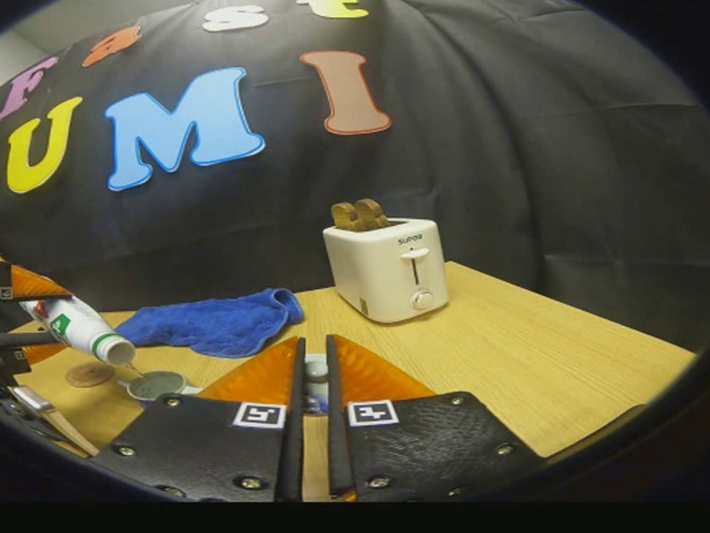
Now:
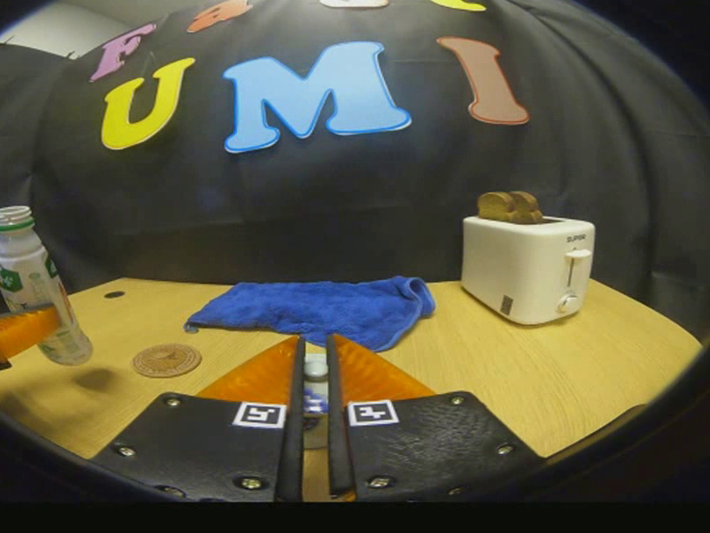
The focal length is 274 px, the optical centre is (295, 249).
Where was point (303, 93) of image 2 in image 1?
[170, 128]
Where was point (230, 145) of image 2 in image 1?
[113, 184]
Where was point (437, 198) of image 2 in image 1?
[302, 212]
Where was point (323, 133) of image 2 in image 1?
[188, 165]
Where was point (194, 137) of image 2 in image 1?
[84, 177]
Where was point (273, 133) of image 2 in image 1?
[147, 169]
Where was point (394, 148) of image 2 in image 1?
[255, 171]
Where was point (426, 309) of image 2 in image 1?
[293, 315]
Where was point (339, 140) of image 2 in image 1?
[203, 170]
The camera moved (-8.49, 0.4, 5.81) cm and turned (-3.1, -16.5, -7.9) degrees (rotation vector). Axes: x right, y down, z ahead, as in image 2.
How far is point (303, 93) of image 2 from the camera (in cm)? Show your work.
In image 1: (170, 128)
Lens distortion: too large to triangulate
Depth by eye ≈ 40.9 cm
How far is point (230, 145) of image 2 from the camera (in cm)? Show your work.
In image 1: (113, 184)
Lens distortion: too large to triangulate
Depth by eye ≈ 47.5 cm
